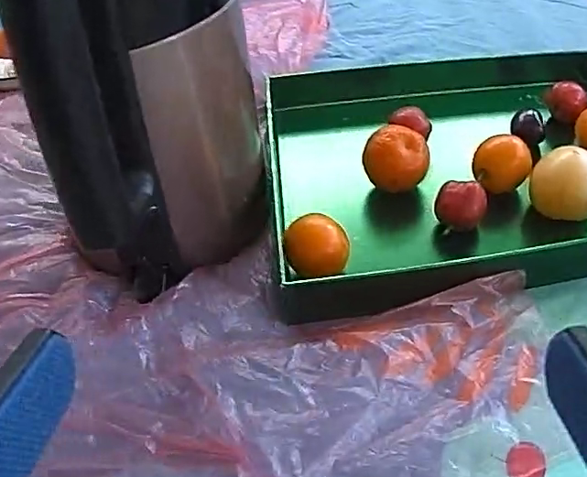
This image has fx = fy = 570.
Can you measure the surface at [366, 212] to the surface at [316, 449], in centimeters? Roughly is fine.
17 cm
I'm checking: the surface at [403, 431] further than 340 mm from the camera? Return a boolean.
False
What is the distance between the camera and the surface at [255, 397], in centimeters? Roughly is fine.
26 cm
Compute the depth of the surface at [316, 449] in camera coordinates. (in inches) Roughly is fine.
10 in
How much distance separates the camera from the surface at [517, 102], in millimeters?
440 mm
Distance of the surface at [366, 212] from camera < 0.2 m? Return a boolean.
False
